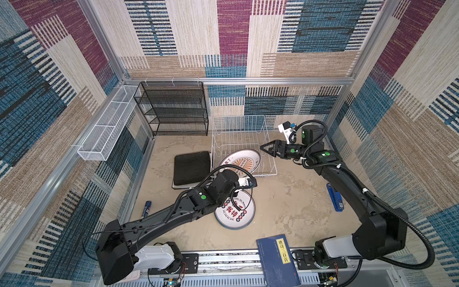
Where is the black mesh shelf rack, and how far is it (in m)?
(171, 108), 1.114 m
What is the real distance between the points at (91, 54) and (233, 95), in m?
0.674
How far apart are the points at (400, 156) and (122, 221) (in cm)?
127.2
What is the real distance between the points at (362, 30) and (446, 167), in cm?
63.6
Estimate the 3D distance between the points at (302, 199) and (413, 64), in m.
0.689
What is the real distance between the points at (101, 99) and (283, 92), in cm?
91.5
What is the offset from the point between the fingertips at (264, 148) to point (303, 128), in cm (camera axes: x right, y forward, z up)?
10.8, -13.7, 6.9
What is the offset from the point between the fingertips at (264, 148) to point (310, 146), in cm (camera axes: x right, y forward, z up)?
12.2, -16.6, 0.6
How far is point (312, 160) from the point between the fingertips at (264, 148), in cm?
22.6
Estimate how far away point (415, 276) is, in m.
0.683
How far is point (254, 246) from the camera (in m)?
0.792
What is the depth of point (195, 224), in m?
0.851
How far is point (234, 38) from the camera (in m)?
0.811
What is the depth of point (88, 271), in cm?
71.3
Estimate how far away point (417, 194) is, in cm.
65.1
